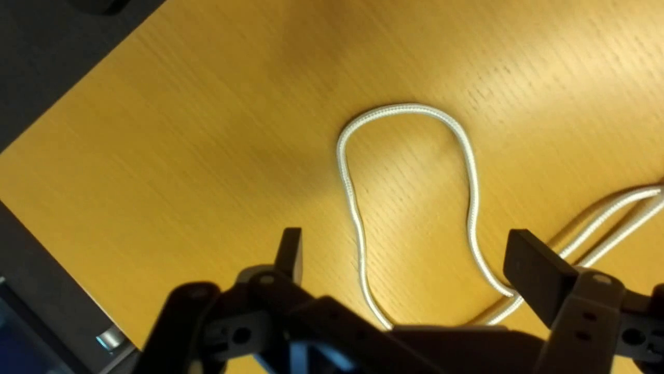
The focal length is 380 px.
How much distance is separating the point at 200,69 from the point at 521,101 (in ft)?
0.711

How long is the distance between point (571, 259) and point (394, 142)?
153 mm

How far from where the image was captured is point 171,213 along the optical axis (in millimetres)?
310

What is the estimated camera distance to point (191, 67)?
268mm

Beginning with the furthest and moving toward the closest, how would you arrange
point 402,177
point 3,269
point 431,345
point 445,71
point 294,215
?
point 3,269, point 294,215, point 402,177, point 445,71, point 431,345

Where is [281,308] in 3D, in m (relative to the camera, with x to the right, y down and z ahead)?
(-0.014, 0.032, 0.100)

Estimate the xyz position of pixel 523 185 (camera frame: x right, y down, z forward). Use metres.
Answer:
(0.129, -0.003, 0.261)

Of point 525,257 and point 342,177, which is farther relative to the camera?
point 342,177

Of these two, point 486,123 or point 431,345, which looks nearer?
point 431,345

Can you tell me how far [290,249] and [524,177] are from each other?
0.193 metres

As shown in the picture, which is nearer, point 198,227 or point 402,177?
point 402,177

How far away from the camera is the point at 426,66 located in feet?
0.803

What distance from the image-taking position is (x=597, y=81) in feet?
0.764

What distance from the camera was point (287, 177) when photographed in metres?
0.284

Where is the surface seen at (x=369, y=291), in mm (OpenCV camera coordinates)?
(29, 82, 305)

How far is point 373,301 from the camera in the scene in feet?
1.011

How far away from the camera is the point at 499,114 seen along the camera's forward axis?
248 mm

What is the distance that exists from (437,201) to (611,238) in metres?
0.119

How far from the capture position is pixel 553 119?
24.4 cm

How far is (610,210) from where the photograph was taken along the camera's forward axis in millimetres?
255

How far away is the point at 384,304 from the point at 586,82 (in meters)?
0.210

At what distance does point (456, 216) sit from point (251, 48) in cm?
18.5

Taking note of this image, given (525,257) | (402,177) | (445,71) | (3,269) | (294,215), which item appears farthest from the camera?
(3,269)
